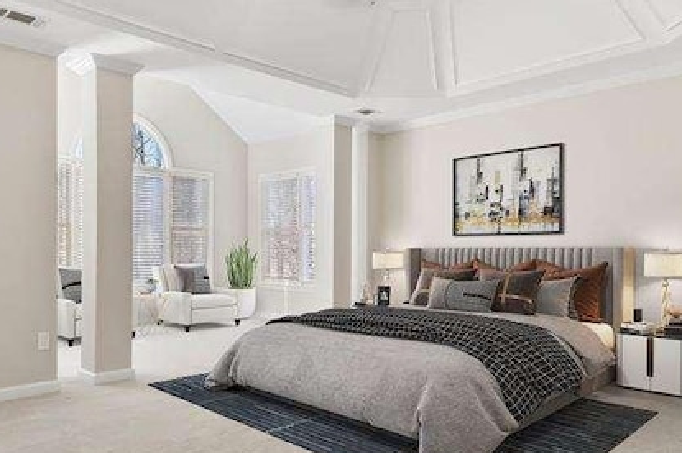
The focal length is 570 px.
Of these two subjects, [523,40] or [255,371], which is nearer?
[255,371]

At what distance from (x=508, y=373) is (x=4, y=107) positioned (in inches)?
151

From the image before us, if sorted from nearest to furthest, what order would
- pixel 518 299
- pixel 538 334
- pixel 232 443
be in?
pixel 232 443, pixel 538 334, pixel 518 299

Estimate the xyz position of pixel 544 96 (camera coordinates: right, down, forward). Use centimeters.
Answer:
(192, -123, 571)

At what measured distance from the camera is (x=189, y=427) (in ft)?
11.0

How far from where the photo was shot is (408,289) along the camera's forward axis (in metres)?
6.42

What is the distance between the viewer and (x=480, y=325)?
3.79 m

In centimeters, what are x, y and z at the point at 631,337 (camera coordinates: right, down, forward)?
(227, 88, 461)

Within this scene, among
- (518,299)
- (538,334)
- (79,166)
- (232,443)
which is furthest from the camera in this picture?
(79,166)

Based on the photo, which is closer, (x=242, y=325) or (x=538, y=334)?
(x=538, y=334)

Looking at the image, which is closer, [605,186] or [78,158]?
[605,186]

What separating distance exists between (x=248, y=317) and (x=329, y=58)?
15.0 ft

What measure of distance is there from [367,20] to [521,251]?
102 inches

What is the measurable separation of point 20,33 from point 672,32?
4.64 meters

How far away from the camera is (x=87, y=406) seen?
3766 mm

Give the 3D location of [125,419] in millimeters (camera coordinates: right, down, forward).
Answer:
(-1393, 1248, 3498)

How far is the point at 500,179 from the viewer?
5.95 m

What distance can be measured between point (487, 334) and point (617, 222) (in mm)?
2362

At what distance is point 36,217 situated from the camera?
4.11m

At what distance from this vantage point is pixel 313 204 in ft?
26.8

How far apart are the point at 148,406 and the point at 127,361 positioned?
0.88 metres

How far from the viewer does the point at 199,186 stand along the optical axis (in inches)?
345

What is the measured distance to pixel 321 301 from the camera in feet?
25.8
